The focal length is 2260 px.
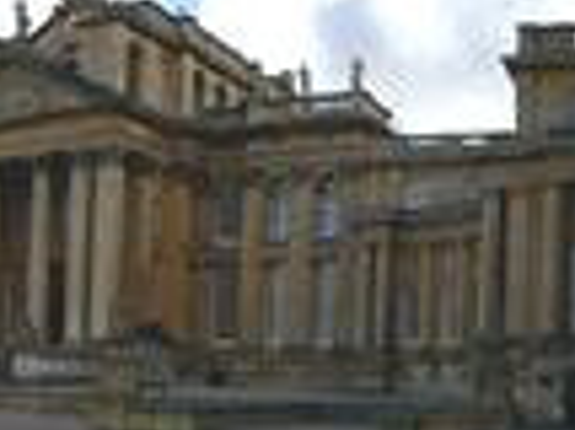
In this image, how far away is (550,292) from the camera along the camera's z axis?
174 feet

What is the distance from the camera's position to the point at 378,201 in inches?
2869

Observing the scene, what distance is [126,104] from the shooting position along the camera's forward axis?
77491 mm

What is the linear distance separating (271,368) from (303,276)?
11.7ft

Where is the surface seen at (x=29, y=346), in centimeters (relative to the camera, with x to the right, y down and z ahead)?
(-892, 455, 7753)

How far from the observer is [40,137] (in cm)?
7966

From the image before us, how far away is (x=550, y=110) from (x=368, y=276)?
434 inches

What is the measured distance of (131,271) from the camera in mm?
77795

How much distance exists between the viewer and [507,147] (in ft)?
191

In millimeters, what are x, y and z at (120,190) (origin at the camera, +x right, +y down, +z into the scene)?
(-5726, -822, 77157)

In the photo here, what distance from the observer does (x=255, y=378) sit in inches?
2924

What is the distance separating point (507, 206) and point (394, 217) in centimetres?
1208

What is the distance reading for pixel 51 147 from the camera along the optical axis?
260ft

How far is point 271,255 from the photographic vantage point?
78.0 metres

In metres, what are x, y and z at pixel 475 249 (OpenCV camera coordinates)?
(5.40, 1.02, 65.59)
